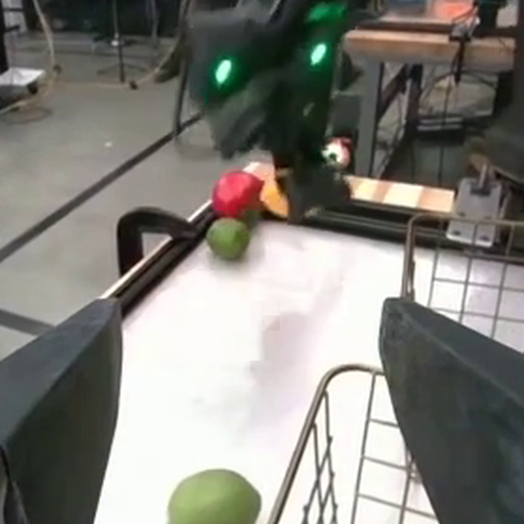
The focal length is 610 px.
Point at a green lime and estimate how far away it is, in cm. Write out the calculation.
Position in the image: (216, 498)
Opposite edges: (168, 511), (260, 511)
Size in pixels = 260 - 168 = 92 px
Real size ≈ 5.9 cm
Distance from the camera = focal length * real size / size in pixels = 610 * 5.9 / 92 = 39.1 cm
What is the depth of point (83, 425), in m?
0.081
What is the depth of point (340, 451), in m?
0.462
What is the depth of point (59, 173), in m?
3.290
